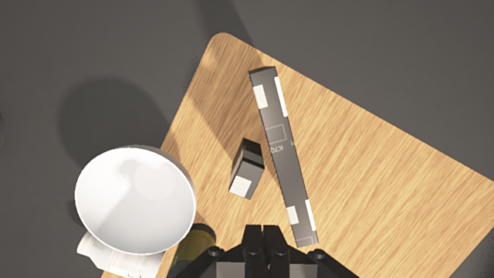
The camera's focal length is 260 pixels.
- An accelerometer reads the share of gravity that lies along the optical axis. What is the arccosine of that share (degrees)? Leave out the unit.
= 15
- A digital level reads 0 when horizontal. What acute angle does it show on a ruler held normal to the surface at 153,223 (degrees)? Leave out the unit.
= 38
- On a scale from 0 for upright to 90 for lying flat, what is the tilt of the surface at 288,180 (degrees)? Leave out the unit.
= 90
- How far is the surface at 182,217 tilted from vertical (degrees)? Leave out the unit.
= 30
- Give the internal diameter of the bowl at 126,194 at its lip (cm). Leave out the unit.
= 12
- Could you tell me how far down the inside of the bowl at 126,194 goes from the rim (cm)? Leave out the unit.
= 6
